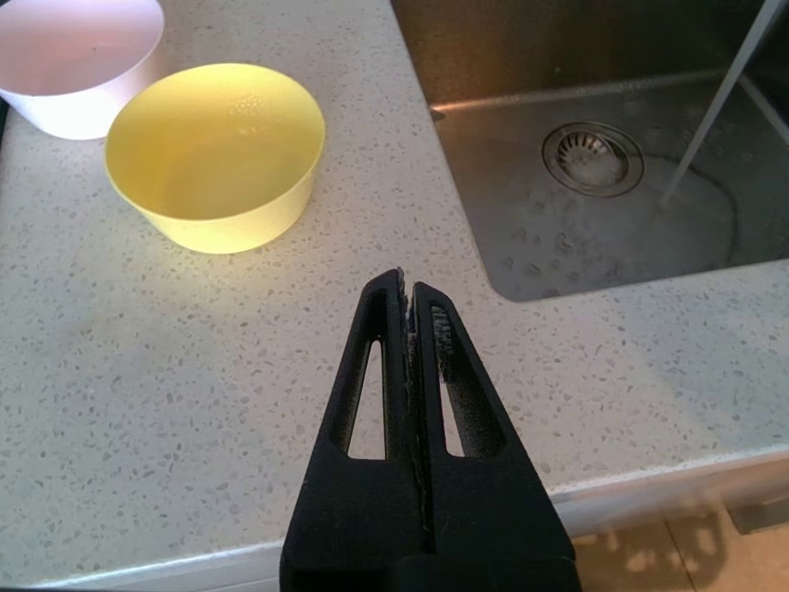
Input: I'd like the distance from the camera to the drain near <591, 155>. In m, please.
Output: 0.66 m
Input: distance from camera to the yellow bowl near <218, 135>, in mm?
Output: 354 mm
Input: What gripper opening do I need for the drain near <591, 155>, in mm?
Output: 112 mm
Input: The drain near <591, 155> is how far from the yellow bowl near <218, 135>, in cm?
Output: 48 cm
